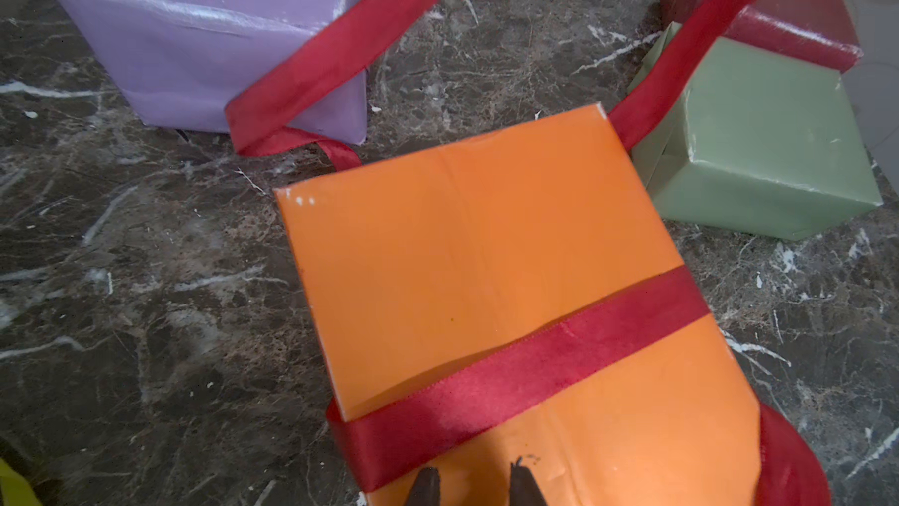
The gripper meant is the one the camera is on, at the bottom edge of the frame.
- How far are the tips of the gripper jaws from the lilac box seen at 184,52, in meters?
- roughly 0.244 m
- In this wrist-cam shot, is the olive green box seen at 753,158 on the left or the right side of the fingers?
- right
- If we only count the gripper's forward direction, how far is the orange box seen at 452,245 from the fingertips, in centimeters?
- roughly 5.1 cm
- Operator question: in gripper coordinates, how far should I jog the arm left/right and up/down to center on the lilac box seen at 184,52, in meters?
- 0.153 m left / 0.117 m up
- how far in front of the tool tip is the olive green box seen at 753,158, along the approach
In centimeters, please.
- roughly 19.7 cm
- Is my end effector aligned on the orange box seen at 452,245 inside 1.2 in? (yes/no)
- no
